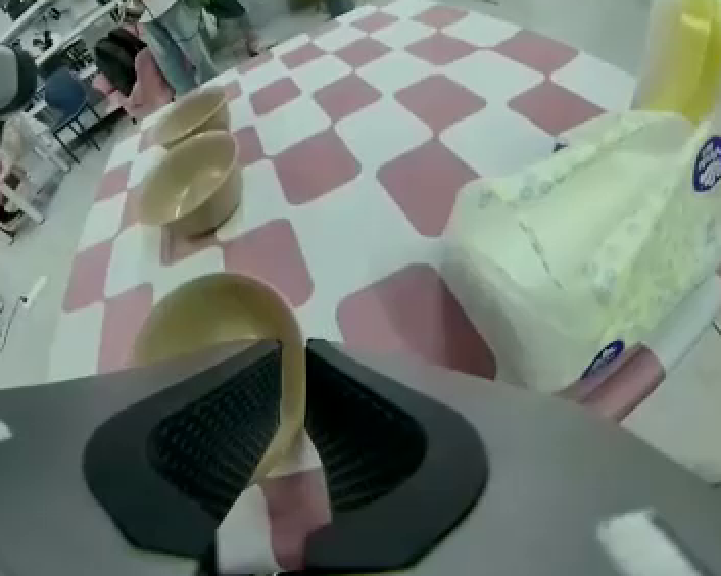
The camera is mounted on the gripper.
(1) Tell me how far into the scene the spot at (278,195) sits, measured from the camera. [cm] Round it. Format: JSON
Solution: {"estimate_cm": 26}
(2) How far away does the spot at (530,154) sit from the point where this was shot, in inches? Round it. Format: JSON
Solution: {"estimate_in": 8}
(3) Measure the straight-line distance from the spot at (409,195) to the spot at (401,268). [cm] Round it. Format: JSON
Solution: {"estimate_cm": 6}
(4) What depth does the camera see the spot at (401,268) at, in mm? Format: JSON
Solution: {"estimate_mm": 204}
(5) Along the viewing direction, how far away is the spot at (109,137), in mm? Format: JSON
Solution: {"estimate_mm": 2030}
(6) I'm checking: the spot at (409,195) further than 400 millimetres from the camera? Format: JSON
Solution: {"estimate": false}
